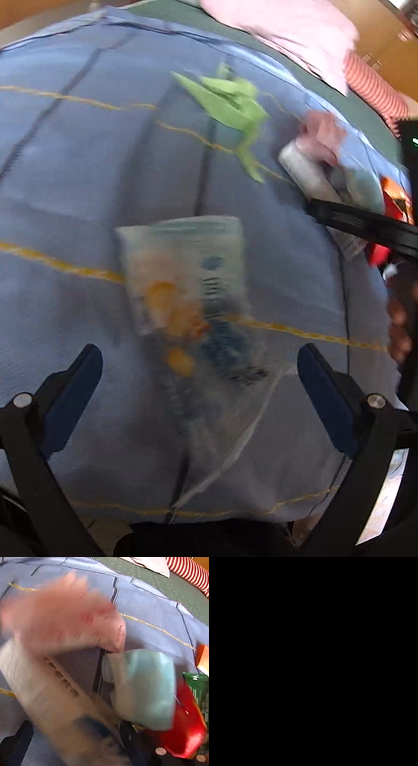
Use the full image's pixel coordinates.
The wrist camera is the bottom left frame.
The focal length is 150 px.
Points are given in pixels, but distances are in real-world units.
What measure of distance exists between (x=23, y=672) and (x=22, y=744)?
47 mm

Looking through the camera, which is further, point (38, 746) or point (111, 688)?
point (111, 688)

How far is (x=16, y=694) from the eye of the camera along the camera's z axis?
87 millimetres

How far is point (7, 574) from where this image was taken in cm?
17.0

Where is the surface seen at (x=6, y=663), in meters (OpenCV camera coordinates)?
(-0.069, -0.001, 0.091)

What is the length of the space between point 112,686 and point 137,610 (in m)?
0.119

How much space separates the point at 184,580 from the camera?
45.9 centimetres

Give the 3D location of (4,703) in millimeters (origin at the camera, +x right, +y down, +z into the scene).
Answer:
(-69, 28, 85)

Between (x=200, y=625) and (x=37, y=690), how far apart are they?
30.3 centimetres

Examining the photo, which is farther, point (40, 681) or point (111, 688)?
point (111, 688)

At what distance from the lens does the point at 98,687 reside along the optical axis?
0.382 feet

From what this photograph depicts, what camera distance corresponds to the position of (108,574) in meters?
0.233

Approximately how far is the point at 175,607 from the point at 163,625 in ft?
0.292

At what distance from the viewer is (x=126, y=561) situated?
337 millimetres

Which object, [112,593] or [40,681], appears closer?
[40,681]

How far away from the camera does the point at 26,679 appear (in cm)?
8.8

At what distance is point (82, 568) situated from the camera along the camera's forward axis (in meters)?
0.223
